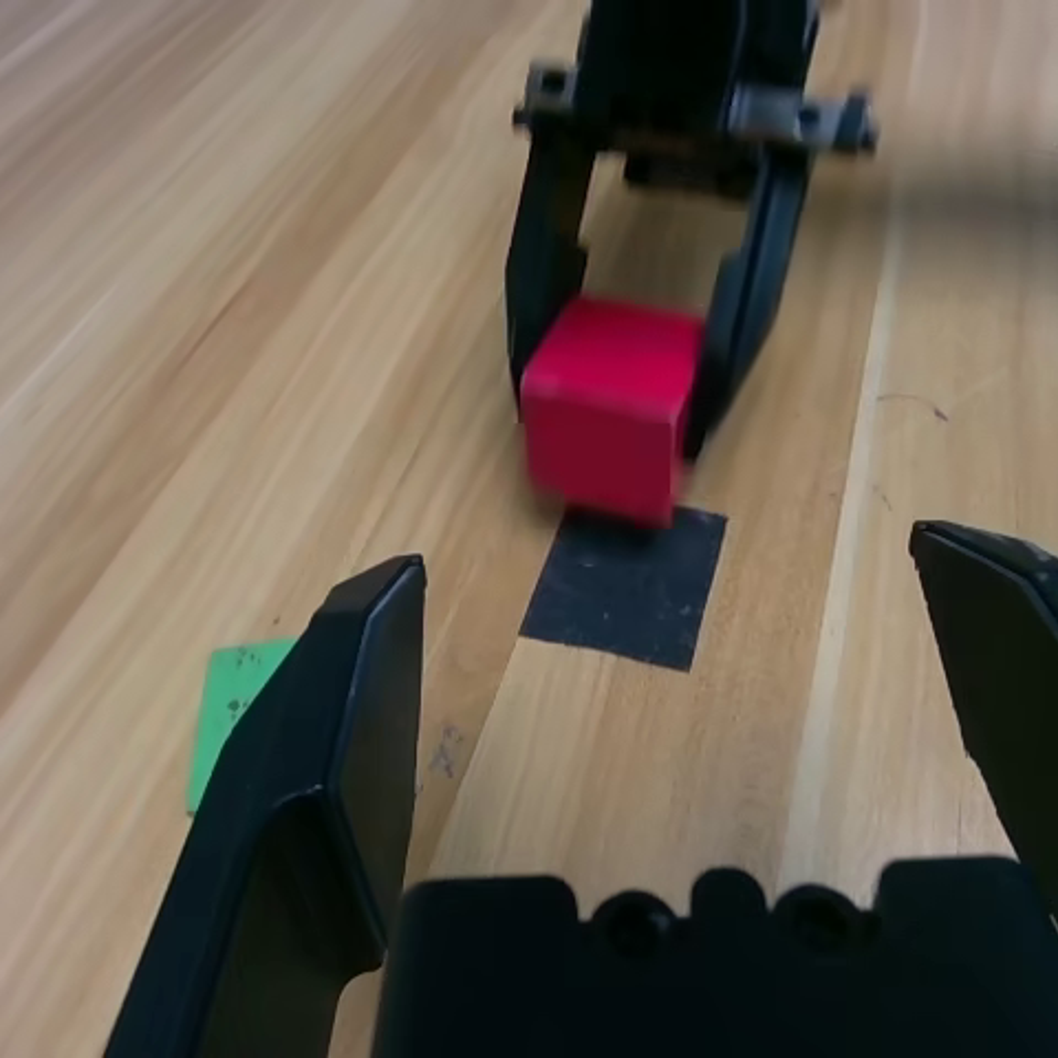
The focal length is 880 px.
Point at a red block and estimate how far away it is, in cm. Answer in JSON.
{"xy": [605, 386], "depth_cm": 22.0}
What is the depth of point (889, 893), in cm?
6.1
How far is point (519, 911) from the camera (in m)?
0.062
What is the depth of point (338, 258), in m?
0.361
